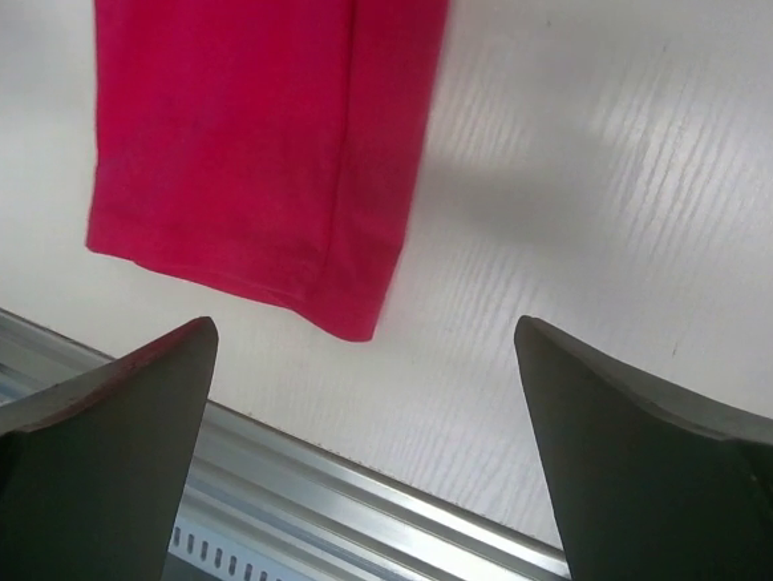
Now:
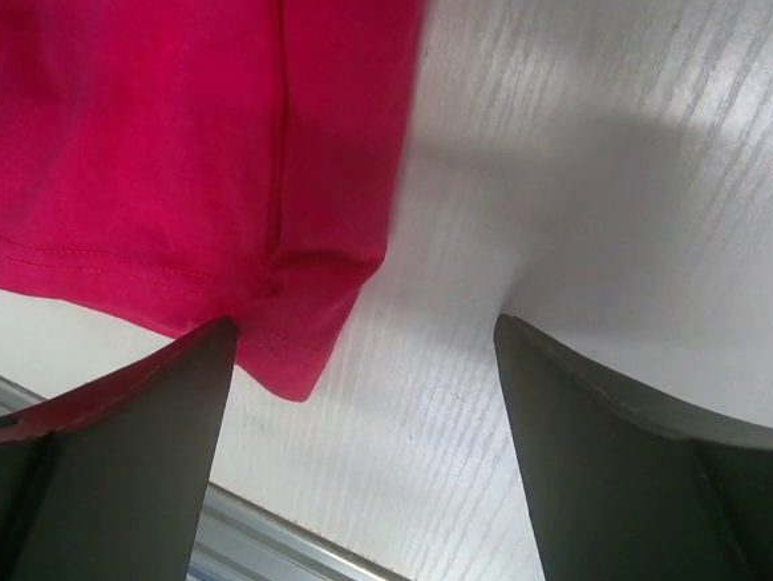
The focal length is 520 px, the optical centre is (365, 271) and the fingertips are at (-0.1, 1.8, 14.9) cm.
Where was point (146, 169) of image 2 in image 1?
[243, 173]
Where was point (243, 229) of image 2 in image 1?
[311, 216]
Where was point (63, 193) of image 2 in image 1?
[183, 189]
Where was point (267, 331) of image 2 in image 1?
[329, 292]
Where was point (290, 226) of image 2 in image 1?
[340, 212]
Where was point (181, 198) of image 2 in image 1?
[266, 193]
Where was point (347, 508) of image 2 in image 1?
[373, 434]
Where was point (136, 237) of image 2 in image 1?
[234, 220]
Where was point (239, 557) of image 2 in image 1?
[251, 474]
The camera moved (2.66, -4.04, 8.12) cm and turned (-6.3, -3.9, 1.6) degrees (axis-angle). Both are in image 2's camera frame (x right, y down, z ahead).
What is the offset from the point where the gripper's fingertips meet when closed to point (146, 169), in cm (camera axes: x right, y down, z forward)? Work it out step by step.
Same point in image 1: (243, 173)
Lens distortion: small
Corrected for the turn = (243, 173) rotated by (6.3, 3.9, -1.6) degrees = (274, 117)
Shift in x = 274 − 146 = 128 px
Pixels from centre = 274 − 365 = -91 px
Depth = (focal length × move right − pixels from centre × move ahead) / shift = (520 × 2.66 − (-91) × 8.12) / 128 = (1383.2 − (-738.92)) / 128 = 2122.12 / 128 = 16.6 cm
Right of the camera = (x − centre x) × depth / focal length = (146 − 365) × 16.6 / 520 = -7.0 cm
Down from the camera = (y − centre y) × depth / focal length = (169 − 271) × 16.6 / 520 = -3.3 cm
From the fingertips = (right, down, depth) − fingertips = (-7.0, -3.3, 16.6) − (-0.1, 1.8, 14.9) = (-6.9, -5.1, 1.7) cm
Would closing now pinch that exact spot? no
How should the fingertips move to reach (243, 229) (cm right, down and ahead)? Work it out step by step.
Same point in image 1: (311, 216)
Lens distortion: small
Corrected for the turn = (311, 216) rotated by (6.3, 3.9, -1.6) degrees = (344, 159)
Shift in x = 344 − 243 = 101 px
Pixels from centre = 344 − 365 = -21 px
Depth = (focal length × move right − pixels from centre × move ahead) / shift = (520 × 2.66 − (-21) × 8.12) / 101 = (1383.2 − (-170.52)) / 101 = 1553.72 / 101 = 15.4 cm
Right of the camera = (x − centre x) × depth / focal length = (243 − 365) × 15.4 / 520 = -3.6 cm
Down from the camera = (y − centre y) × depth / focal length = (229 − 271) × 15.4 / 520 = -1.2 cm
From the fingertips = (right, down, depth) − fingertips = (-3.6, -1.2, 15.4) − (-0.1, 1.8, 14.9) = (-3.5, -3.0, 0.5) cm
Would closing now pinch that exact spot? no
